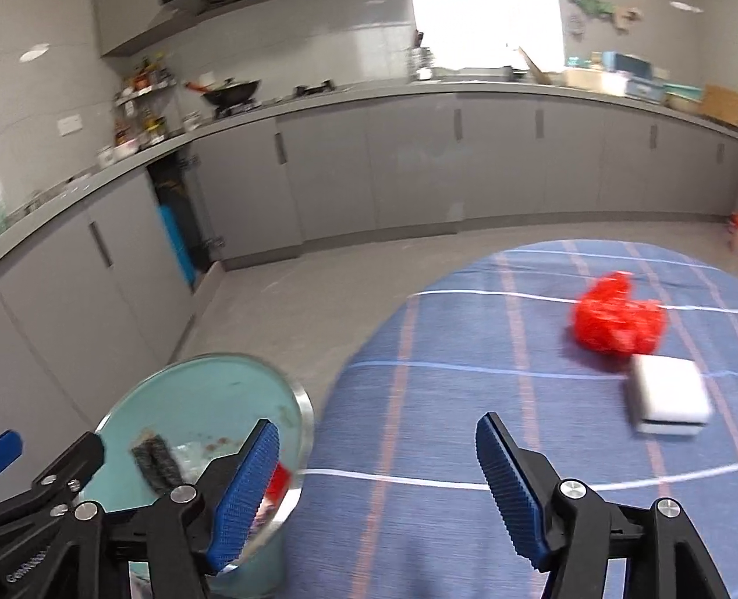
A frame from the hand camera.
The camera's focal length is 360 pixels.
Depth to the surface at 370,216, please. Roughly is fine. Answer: 174 centimeters
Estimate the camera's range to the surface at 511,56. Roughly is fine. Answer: 166 centimeters
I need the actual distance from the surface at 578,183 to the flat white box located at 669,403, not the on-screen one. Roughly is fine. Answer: 190 centimeters
